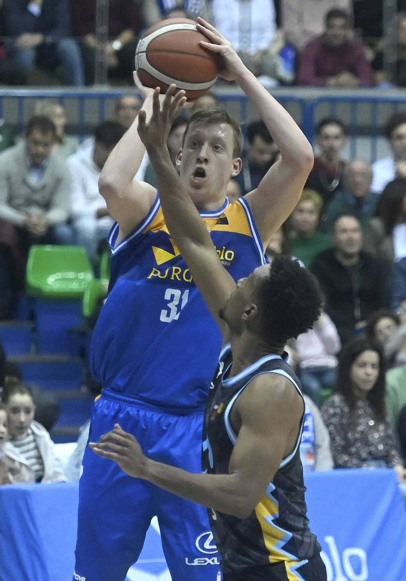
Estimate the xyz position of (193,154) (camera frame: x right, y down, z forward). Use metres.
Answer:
(-0.04, -0.52, 7.87)

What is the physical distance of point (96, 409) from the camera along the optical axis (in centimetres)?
791

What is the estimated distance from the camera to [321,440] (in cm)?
1293

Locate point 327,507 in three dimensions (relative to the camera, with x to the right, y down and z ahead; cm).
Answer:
(67, 116, 1118)

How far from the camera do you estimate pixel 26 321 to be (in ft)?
55.5

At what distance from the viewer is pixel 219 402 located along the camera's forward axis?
6246 millimetres

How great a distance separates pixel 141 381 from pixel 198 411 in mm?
263

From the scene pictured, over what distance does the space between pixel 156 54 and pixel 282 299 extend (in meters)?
1.94

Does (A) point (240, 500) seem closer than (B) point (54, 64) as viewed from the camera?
Yes

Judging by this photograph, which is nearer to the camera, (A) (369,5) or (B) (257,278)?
(B) (257,278)

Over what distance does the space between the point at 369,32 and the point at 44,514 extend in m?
13.9

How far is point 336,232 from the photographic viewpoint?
15860 mm

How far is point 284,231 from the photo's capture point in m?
16.3

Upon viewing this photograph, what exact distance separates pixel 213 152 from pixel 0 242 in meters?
8.65

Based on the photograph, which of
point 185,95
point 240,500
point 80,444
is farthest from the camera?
point 80,444

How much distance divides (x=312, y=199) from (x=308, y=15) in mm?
6092

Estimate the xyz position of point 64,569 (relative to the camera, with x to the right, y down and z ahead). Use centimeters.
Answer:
(-68, 138, 1030)

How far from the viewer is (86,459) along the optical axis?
782cm

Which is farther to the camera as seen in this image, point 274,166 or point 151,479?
point 274,166

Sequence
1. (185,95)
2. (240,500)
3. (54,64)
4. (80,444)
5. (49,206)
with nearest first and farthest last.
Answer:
(240,500) < (185,95) < (80,444) < (49,206) < (54,64)

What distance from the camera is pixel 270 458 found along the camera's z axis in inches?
226

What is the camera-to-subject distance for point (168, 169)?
22.1 feet

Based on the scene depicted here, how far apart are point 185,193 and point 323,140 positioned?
10.9 metres
